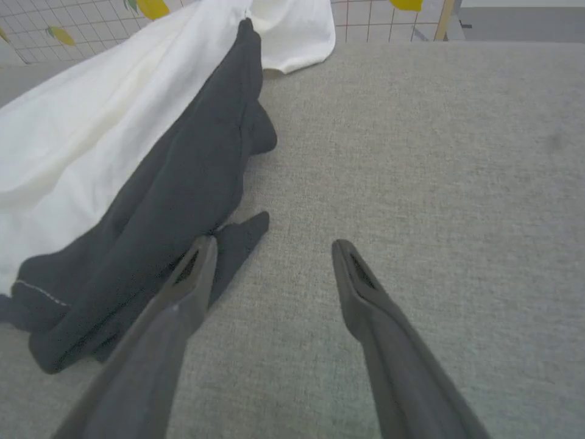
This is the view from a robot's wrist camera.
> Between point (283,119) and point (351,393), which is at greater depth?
Point (283,119) is the more distant one.
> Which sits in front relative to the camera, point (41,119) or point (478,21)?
Point (41,119), I think.
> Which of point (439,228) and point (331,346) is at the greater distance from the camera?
I think point (439,228).
